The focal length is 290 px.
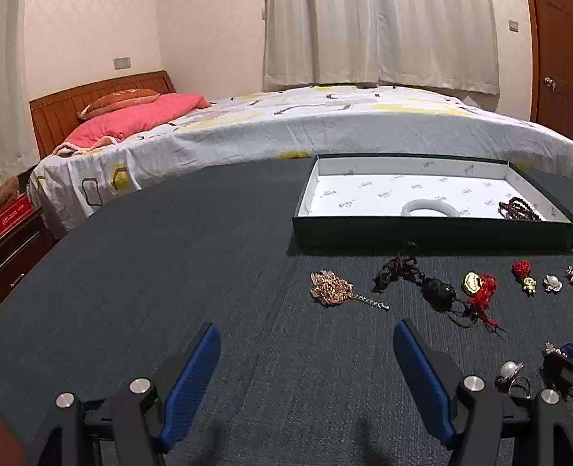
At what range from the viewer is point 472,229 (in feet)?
0.743

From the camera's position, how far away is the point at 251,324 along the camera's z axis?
0.204 meters

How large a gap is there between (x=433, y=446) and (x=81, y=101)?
1.894 m

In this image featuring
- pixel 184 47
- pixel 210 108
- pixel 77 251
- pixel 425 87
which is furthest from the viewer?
pixel 184 47

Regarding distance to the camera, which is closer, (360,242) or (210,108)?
(360,242)

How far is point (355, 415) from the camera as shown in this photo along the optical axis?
0.431 feet

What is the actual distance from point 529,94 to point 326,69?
1577 mm

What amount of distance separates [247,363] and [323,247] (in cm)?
13.6

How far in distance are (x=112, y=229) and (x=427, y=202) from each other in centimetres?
45.6

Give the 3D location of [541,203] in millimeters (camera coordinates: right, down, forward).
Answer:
(340, -48, 272)

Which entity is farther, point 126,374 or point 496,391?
point 126,374

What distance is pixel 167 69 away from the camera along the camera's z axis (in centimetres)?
194.5

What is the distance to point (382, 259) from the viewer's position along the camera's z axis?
249mm

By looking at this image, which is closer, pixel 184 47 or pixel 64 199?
pixel 64 199

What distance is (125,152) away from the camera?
76.7 centimetres

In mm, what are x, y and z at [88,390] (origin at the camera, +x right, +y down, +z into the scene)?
(-154, 114, 155)

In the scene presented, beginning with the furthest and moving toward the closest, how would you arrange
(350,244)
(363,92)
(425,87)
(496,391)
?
1. (425,87)
2. (363,92)
3. (350,244)
4. (496,391)

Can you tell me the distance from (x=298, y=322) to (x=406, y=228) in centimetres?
12.7

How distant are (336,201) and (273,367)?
239mm

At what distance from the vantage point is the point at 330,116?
2.025 ft

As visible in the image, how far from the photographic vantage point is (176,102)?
138.1 cm

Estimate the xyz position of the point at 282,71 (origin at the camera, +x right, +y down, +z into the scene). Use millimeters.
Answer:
(-41, -1118, 1776)

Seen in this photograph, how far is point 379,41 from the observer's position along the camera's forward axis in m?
1.541
